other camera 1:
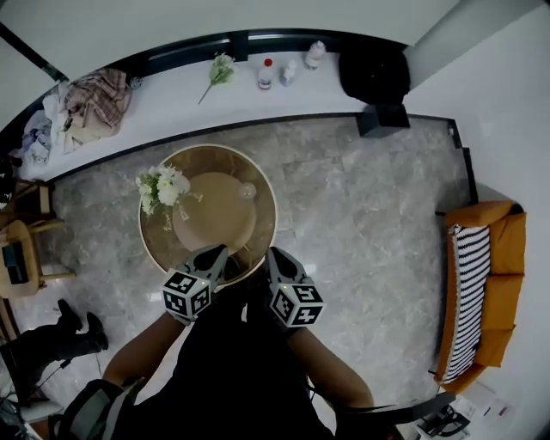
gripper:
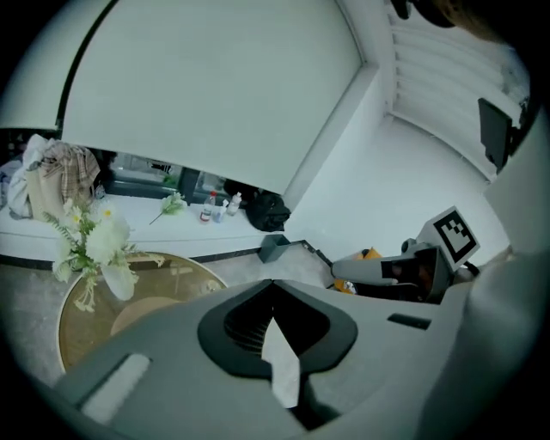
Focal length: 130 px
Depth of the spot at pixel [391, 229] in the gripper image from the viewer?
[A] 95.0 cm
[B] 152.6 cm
[B]
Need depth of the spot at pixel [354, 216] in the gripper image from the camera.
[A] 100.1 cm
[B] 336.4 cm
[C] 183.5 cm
[C]
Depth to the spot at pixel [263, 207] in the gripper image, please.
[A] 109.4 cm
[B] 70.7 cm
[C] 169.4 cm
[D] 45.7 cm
[A]
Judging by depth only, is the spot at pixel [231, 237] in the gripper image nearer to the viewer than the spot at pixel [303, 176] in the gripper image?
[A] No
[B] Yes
[B]
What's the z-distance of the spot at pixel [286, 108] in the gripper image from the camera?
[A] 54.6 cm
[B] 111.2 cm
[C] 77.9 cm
[C]
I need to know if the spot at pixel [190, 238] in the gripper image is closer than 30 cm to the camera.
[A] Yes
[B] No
[B]
